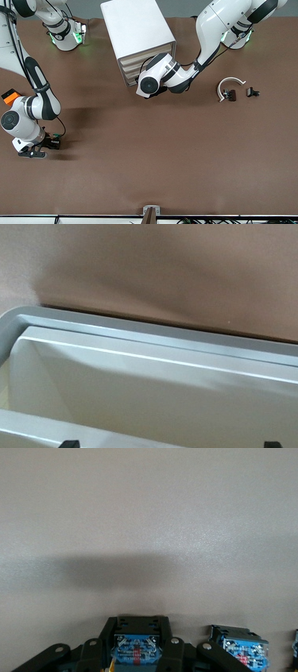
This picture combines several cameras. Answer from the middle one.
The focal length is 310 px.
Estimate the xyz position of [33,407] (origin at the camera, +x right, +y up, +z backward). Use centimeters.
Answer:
(-8.8, -5.5, -24.9)

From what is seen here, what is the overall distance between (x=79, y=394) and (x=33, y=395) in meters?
0.04

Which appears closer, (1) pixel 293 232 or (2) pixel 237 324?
(1) pixel 293 232

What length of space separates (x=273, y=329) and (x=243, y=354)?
2.5cm

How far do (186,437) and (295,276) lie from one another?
0.17 metres

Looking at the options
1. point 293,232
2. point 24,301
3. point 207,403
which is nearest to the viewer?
point 293,232

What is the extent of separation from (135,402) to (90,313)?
0.08 m

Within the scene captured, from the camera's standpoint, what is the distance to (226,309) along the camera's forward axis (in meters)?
0.19

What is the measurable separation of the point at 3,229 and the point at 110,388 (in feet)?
0.42

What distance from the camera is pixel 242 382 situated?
0.19 meters

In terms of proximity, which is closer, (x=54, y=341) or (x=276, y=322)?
(x=276, y=322)

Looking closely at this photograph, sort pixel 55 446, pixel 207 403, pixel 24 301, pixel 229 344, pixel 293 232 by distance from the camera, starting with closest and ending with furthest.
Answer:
pixel 293 232 → pixel 55 446 → pixel 229 344 → pixel 207 403 → pixel 24 301

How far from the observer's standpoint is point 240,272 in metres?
0.17

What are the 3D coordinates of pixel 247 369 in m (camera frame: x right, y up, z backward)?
(0.062, -0.021, -0.188)

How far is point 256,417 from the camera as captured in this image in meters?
0.21

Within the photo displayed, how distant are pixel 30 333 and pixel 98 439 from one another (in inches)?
4.00

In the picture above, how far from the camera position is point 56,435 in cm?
17.1

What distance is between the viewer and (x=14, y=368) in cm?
22.5

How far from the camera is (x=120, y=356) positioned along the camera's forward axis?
0.21m

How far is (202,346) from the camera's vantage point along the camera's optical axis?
19.9 cm

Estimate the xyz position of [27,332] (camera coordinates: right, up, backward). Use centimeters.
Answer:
(-8.4, 0.2, -22.9)

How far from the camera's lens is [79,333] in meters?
0.23

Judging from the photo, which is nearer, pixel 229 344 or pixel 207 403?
pixel 229 344
